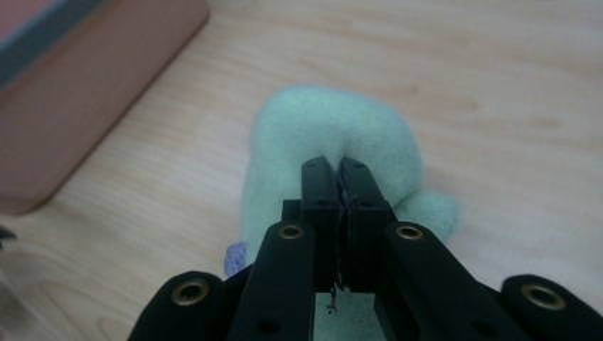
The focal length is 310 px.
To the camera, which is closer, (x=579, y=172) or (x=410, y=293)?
(x=410, y=293)

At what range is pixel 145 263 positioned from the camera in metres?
0.185

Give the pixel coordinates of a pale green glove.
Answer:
[334,142]

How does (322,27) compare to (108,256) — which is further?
(322,27)

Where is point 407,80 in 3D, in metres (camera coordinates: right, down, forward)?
(0.081, -0.069, 0.235)

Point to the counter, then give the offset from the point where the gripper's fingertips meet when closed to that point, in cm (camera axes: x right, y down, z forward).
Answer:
[498,85], offset (13.5, -6.8, 11.1)

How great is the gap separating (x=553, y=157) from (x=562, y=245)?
58 millimetres

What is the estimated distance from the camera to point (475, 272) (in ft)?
0.535

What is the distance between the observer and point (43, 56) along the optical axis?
17.7 centimetres

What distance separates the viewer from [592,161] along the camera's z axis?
187 mm

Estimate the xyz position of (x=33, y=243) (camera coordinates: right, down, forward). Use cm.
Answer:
(-17.4, 4.8, 19.9)

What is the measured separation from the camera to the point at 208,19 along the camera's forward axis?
0.981 feet

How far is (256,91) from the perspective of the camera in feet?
0.806

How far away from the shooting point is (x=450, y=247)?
171 millimetres

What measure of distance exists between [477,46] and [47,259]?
0.342m

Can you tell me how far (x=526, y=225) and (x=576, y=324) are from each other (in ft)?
0.491

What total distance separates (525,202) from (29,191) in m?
0.308

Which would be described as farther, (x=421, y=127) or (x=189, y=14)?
(x=189, y=14)

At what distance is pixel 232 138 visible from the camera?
0.225 m
